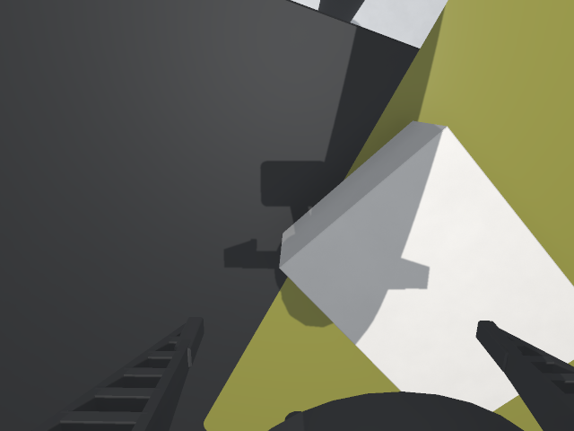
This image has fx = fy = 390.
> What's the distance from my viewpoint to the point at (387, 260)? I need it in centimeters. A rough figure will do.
31 cm
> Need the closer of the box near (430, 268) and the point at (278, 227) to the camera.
the box near (430, 268)
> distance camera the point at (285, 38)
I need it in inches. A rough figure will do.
14 in
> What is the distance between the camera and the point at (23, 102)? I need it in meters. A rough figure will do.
0.38 m
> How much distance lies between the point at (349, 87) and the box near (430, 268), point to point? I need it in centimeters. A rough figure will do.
18 cm
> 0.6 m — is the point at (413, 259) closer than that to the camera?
yes
